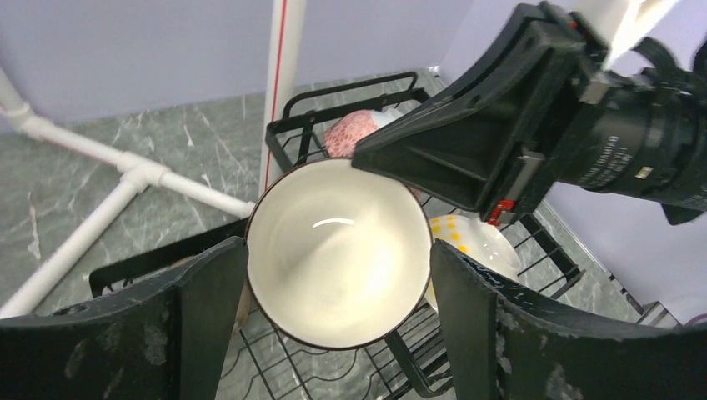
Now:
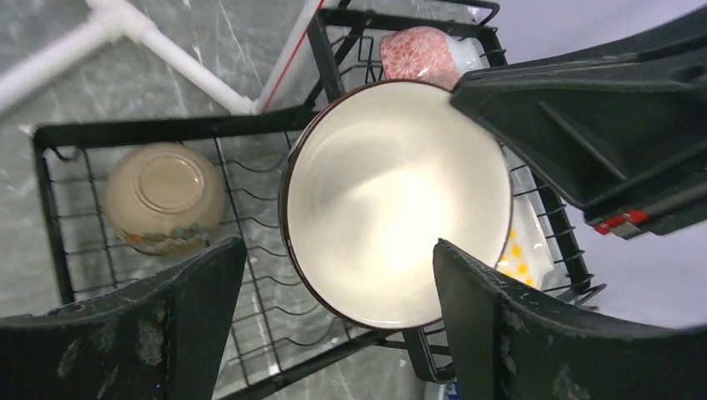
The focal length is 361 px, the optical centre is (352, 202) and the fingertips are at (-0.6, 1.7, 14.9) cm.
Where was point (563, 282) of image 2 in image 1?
[553, 275]
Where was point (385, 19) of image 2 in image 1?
[328, 112]
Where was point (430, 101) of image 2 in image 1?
[340, 169]
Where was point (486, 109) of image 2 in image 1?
[377, 163]
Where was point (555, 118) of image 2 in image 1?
[421, 154]
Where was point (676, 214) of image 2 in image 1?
[526, 194]
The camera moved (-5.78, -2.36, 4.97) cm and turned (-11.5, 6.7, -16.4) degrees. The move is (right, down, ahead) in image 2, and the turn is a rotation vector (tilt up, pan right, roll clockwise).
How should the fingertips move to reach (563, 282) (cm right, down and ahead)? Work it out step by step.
Match in image 1: (553, 275)
Lens distortion: small
Corrected for the turn = (553, 275) rotated by (11.5, -6.7, 16.4) degrees = (480, 244)
Shift in x = 480 - 563 = -83 px
Pixels from centre = 480 - 352 = 128 px
Depth = (focal length * move right - pixels from centre * move ahead) / shift = (361 * (-5.78) - 128 * 4.97) / (-83) = (-2086.58 - 636.16) / (-83) = -2722.74 / (-83) = 32.8 cm
Right of the camera ≈ 19.3 cm
Down from the camera ≈ 7.4 cm
From the fingertips = (right, down, depth) - fingertips = (19.3, 7.4, 32.8) - (-0.6, 1.7, 14.9) = (19.9, 5.7, 17.9) cm
Would the fingertips close on that exact spot? no
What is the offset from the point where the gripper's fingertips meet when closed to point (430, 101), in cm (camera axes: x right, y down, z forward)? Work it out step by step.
Match in image 1: (340, 169)
Lens distortion: small
Corrected for the turn = (340, 169) rotated by (11.5, -6.7, 16.4) degrees = (318, 85)
Shift in x = 318 - 430 = -112 px
Pixels from centre = 318 - 352 = -34 px
Depth = (focal length * move right - pixels from centre * move ahead) / shift = (361 * (-5.78) - (-34) * 4.97) / (-112) = (-2086.58 - (-168.98)) / (-112) = -1917.6 / (-112) = 17.1 cm
Right of the camera = (x - centre x) * depth / focal length = (430 - 352) * 17.1 / 361 = 3.7 cm
Down from the camera = (y - centre y) * depth / focal length = (101 - 202) * 17.1 / 361 = -4.8 cm
From the fingertips = (right, down, depth) - fingertips = (3.7, -4.8, 17.1) - (-0.6, 1.7, 14.9) = (4.3, -6.5, 2.2) cm
Would the fingertips close on that exact spot? no
